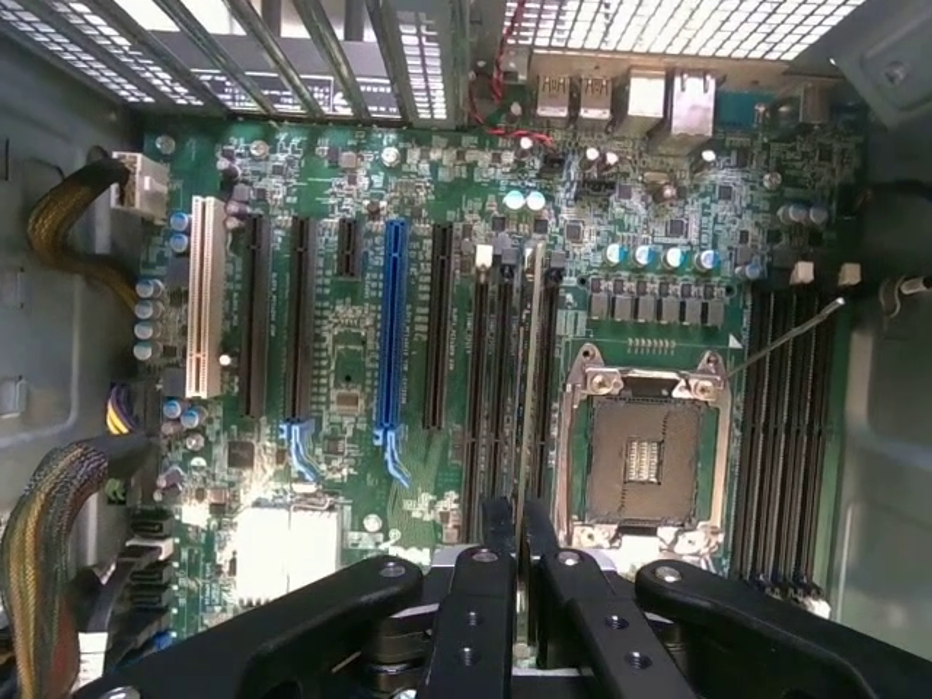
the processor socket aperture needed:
4.8 cm
